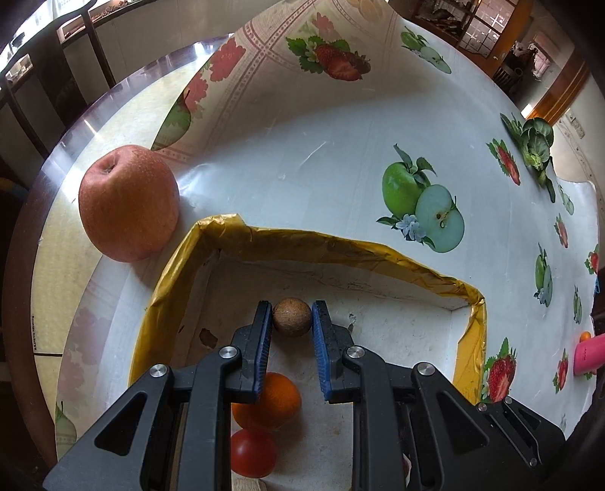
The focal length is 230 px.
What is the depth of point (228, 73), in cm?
14.9
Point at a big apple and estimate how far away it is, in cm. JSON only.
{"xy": [129, 204], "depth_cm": 9.9}
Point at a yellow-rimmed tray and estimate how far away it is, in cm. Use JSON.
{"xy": [340, 251], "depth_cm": 11.4}
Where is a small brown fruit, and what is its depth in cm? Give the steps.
Position in the image: (292, 316)
Edges: (292, 298), (292, 337)
Size in pixels = 337 − 298 = 39 px
Real size ≈ 2.0 cm
Distance from the camera = focal length × real size ÷ size in pixels = 230 × 2.0 ÷ 39 = 11.8 cm
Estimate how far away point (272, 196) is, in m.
0.161
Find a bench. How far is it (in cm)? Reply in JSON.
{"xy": [303, 151], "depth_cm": 17.0}
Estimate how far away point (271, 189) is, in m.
0.162
